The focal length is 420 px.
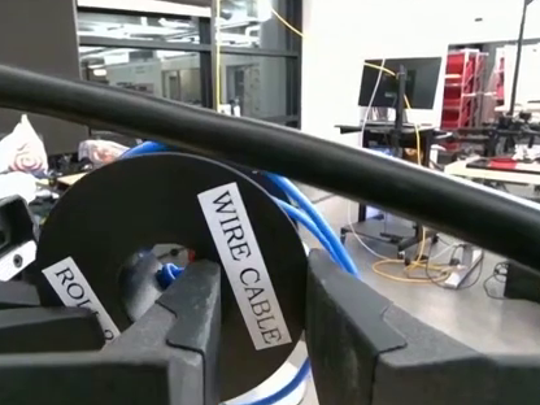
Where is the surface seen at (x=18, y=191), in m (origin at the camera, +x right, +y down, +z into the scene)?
(-1.640, -0.071, 2.570)

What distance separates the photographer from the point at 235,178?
99 mm

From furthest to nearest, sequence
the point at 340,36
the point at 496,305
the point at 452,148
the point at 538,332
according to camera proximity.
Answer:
1. the point at 340,36
2. the point at 452,148
3. the point at 496,305
4. the point at 538,332

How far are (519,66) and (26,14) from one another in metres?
4.301

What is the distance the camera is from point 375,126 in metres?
3.235

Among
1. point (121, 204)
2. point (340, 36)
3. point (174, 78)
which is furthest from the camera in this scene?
point (340, 36)

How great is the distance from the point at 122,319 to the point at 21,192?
2.930 m

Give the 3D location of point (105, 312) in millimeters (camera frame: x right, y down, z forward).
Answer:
(-44, 29, 108)

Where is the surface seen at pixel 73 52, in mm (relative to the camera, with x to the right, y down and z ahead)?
(-1507, -1150, 3048)

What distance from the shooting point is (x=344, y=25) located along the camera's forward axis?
16.320 ft

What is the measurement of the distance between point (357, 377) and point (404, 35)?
5.133 m

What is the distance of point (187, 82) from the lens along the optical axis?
13.886 feet

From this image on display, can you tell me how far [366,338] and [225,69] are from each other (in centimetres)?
477.8

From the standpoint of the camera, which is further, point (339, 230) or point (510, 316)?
point (339, 230)

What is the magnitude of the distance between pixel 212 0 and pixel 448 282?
3.273m

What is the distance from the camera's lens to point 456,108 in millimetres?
4500

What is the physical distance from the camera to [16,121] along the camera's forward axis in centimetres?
284.9

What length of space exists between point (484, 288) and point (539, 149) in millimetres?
1147

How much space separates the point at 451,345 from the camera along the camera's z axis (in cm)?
6.5

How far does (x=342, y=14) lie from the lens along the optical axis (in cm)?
497.0

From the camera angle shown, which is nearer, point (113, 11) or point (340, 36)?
point (113, 11)

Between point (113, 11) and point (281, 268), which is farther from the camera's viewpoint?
point (113, 11)

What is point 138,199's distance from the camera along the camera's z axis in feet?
0.331
